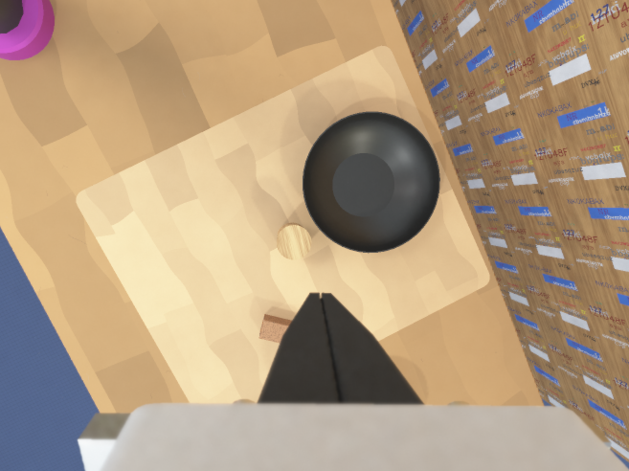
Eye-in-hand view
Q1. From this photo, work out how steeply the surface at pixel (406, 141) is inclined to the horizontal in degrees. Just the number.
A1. 44

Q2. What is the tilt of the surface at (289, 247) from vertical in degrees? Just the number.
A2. 90

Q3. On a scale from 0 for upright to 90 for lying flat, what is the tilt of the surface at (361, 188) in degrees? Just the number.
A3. 90

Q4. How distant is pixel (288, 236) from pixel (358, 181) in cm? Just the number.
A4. 11.4

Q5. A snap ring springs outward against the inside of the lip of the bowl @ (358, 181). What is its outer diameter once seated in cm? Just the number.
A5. 15.0

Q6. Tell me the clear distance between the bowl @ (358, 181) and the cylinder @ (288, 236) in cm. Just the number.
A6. 1.2

